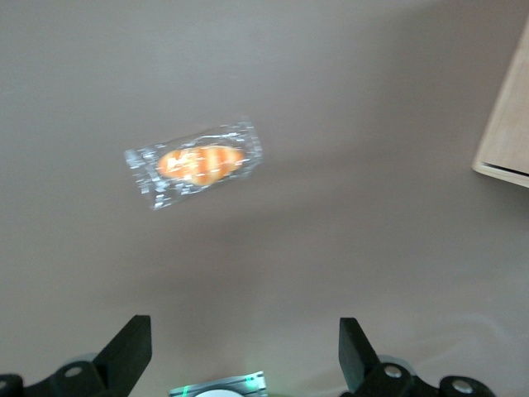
Query: Tell me the distance between the camera and the roll.
A: 1045 millimeters B: 478 millimeters
Result: B
Query: I need the length of the roll.
A: 659 millimeters B: 360 millimeters C: 197 millimeters D: 108 millimeters
Result: C
Query: What gripper opening do I need for the roll?
A: 84 millimeters B: 161 millimeters
Result: A
